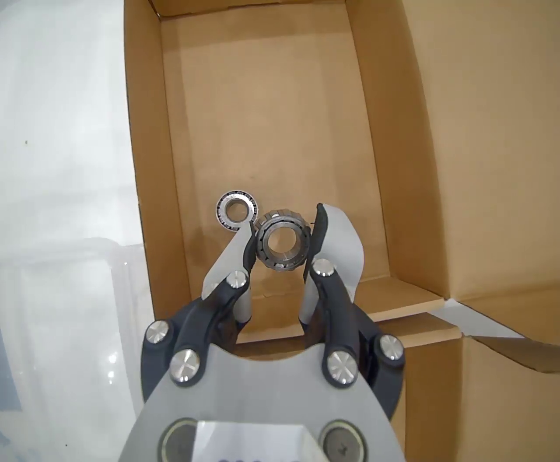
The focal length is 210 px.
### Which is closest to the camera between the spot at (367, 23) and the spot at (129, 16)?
The spot at (129, 16) is closest.

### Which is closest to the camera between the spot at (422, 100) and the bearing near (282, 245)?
The spot at (422, 100) is closest.

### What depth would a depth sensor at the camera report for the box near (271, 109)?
Roughly 20 cm from the viewpoint.

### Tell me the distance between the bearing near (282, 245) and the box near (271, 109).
Just about 13 cm.

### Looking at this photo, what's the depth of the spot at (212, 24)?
About 20 cm from the camera.

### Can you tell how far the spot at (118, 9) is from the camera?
It's 21 cm away.

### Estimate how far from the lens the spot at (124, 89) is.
It's about 21 cm away.

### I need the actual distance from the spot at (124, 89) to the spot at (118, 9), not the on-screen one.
It's about 10 cm.

